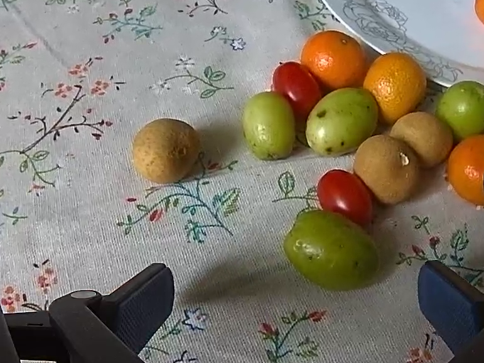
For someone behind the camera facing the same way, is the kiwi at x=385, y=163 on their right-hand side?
Yes
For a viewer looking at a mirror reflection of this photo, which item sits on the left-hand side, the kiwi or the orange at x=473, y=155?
The orange
